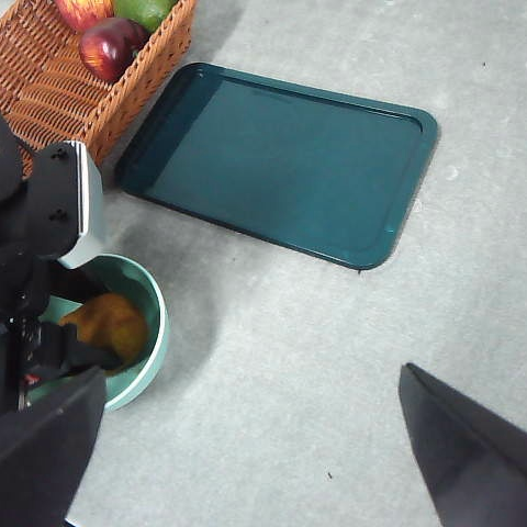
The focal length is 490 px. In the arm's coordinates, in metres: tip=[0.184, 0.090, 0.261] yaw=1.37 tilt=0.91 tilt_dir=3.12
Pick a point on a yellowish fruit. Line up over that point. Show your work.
Yellowish fruit: at (108, 323)
Where the gripper would land: (331, 485)
Gap right in the image ≈ -0.145 m
Gap up in the image ≈ 0.100 m
Image right, in the arm's axes = (cos(yaw), sin(yaw)) = (cos(1.37), sin(1.37)) = (0.199, 0.980)
Image up, in the arm's axes = (-sin(yaw), cos(yaw)) = (-0.980, 0.199)
Move = gap right * image right + gap up * image up = -0.145 * (0.199, 0.980) + 0.100 * (-0.980, 0.199) = (-0.127, -0.122) m
New position = tip + move = (0.184, 0.090) + (-0.127, -0.122) = (0.057, -0.032) m
Distance to move = sqrt((-0.127)^2 + (-0.122)^2) = 0.176 m
Lined up before the move (within 0.02 m)? 0.176 >= 0.02, so no
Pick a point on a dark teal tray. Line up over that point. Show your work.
Dark teal tray: at (288, 159)
Where the gripper would land: (331, 485)
Gap right in the image ≈ -0.018 m
Gap up in the image ≈ 0.266 m
Image right, in the arm's axes = (cos(yaw), sin(yaw)) = (cos(1.37), sin(1.37)) = (0.199, 0.980)
Image up, in the arm's axes = (-sin(yaw), cos(yaw)) = (-0.980, 0.199)
Move = gap right * image right + gap up * image up = -0.018 * (0.199, 0.980) + 0.266 * (-0.980, 0.199) = (-0.264, 0.035) m
New position = tip + move = (0.184, 0.090) + (-0.264, 0.035) = (-0.080, 0.125) m
Distance to move = sqrt((-0.264)^2 + 0.035^2) = 0.266 m
Lined up before the move (within 0.02 m)? 0.266 >= 0.02, so no
